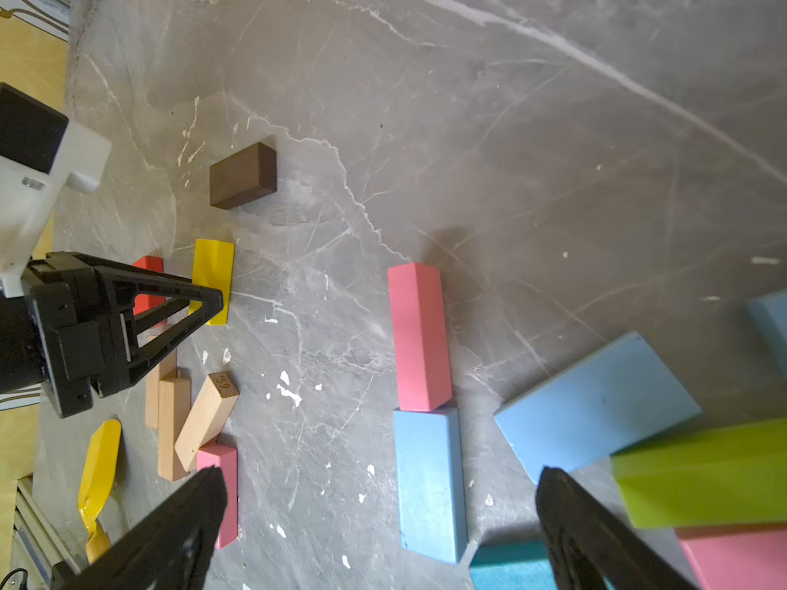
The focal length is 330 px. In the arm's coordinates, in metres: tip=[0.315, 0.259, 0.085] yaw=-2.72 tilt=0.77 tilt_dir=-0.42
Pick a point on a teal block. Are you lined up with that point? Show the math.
Teal block: pixel (509, 567)
Going straight down, the gripper lands at: (453, 428)
Gap right in the image ≈ 0.022 m
Gap up in the image ≈ -0.046 m
Image right, in the arm's axes = (cos(yaw), sin(yaw)) = (cos(-2.72), sin(-2.72)) = (-0.912, -0.409)
Image up, in the arm's axes = (-sin(yaw), cos(yaw)) = (0.409, -0.912)
Move = gap right * image right + gap up * image up = 0.022 * (-0.912, -0.409) + (-0.046) * (0.409, -0.912) = (-0.039, 0.033) m
Target = tip + move = (0.315, 0.259) + (-0.039, 0.033) = (0.276, 0.292) m
Distance to move = sqrt((-0.039)^2 + 0.033^2) = 0.051 m
Lined up (within 0.02 m)? 0.051 >= 0.02, so no
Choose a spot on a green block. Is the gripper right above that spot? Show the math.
Green block: pixel (729, 469)
Going straight down, the gripper lands at: (453, 428)
Gap right in the image ≈ 0.084 m
Gap up in the image ≈ 0.006 m (as if seen from straight overhead; perspective puts the point's pixel below the landing spot)
Image right, in the arm's axes = (cos(yaw), sin(yaw)) = (cos(-2.72), sin(-2.72)) = (-0.912, -0.409)
Image up, in the arm's axes = (-sin(yaw), cos(yaw)) = (0.409, -0.912)
Move = gap right * image right + gap up * image up = 0.084 * (-0.912, -0.409) + 0.006 * (0.409, -0.912) = (-0.074, -0.040) m
Target = tip + move = (0.315, 0.259) + (-0.074, -0.040) = (0.241, 0.219) m
Distance to move = sqrt((-0.074)^2 + (-0.040)^2) = 0.084 m
Lined up (within 0.02 m)? 0.084 >= 0.02, so no
